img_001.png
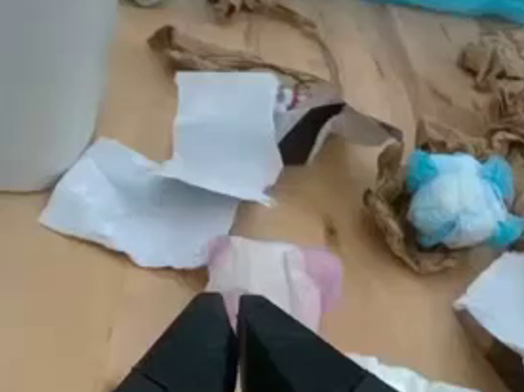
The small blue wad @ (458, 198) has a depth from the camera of 0.30m.
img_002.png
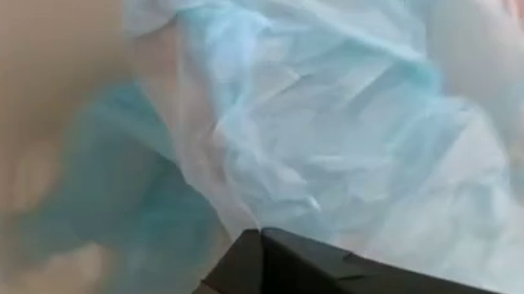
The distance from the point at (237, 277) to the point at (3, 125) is 0.34m.
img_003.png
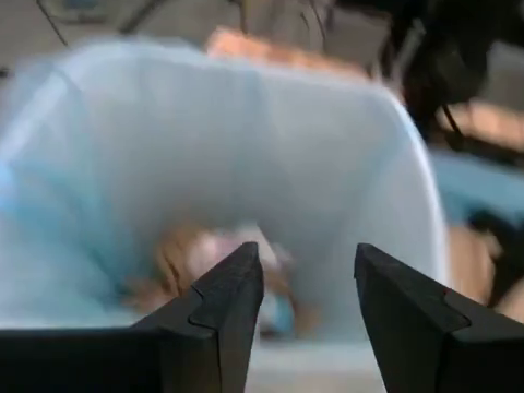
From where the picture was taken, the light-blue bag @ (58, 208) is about 0.20m away.
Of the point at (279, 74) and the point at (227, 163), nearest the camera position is the point at (279, 74).
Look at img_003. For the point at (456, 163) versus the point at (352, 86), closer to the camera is the point at (352, 86).
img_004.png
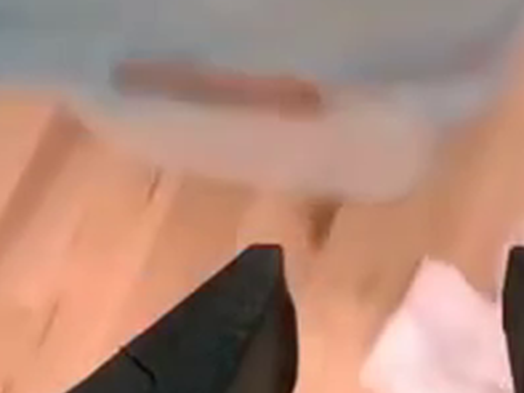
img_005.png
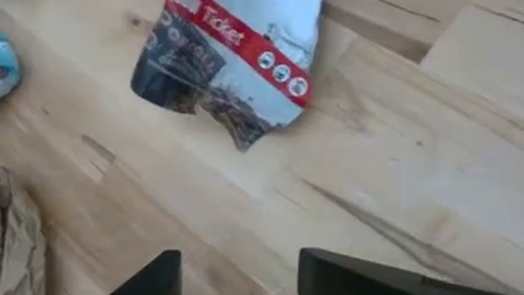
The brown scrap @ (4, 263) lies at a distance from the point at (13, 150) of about 0.07m.
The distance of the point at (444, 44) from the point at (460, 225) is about 0.08m.
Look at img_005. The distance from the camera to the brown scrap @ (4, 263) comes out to 0.22m.
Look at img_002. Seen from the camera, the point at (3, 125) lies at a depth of 0.34m.
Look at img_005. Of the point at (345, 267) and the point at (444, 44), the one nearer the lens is the point at (345, 267).
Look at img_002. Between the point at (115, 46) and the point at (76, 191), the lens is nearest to the point at (76, 191).
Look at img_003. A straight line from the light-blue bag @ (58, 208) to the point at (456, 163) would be 0.48m long.
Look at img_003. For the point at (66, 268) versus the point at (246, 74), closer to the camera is the point at (66, 268).
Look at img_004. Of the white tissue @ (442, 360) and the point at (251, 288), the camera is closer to the point at (251, 288).
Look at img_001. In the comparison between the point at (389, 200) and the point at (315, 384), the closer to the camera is the point at (315, 384).
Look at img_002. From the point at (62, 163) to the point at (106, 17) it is 0.15m.
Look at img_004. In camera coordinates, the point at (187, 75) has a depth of 0.24m.
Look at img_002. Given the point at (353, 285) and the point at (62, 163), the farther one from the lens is the point at (62, 163).
